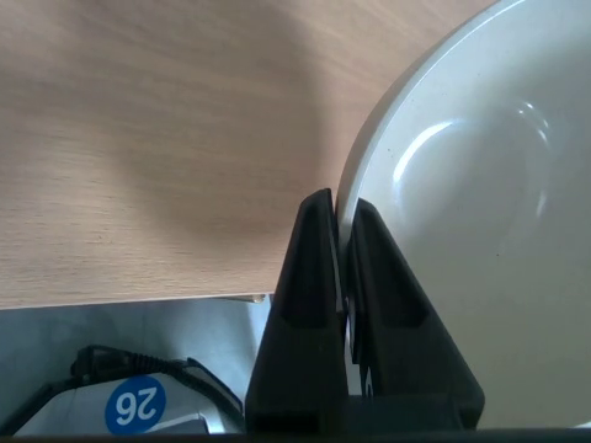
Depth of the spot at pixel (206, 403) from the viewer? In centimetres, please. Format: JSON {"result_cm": 75.0}
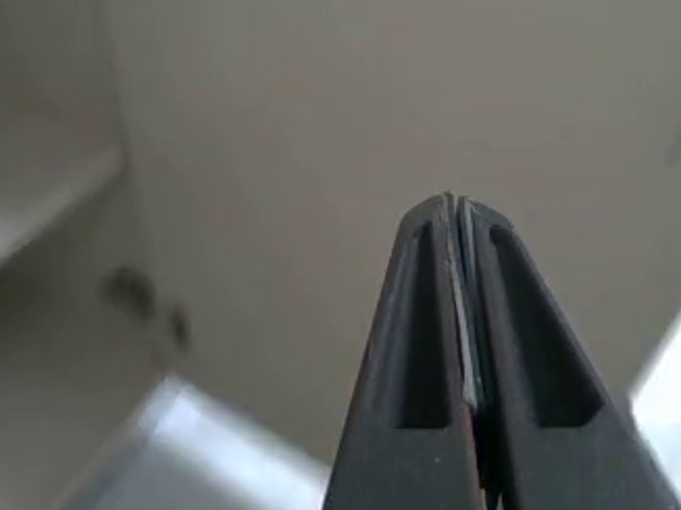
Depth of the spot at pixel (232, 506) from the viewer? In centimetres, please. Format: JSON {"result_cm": 74.5}
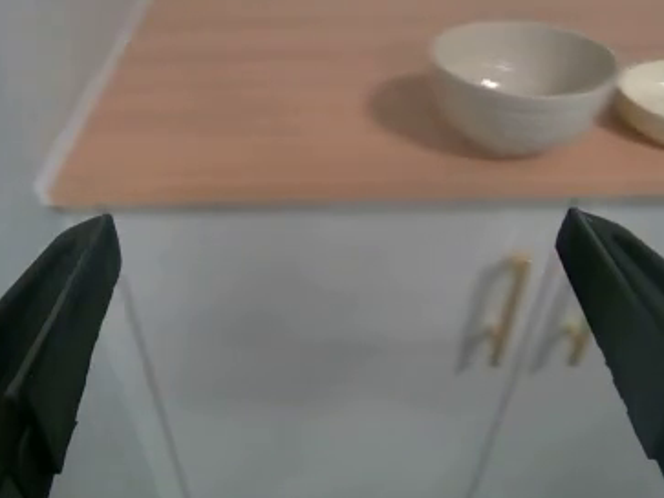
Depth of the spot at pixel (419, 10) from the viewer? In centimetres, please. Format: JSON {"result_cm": 78.7}
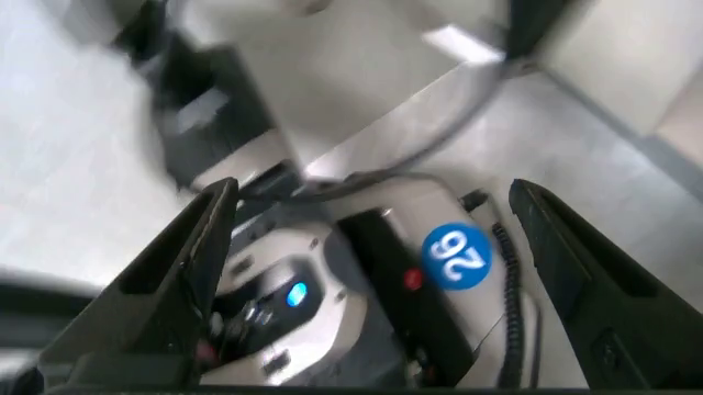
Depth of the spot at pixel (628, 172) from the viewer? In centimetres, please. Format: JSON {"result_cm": 68.0}
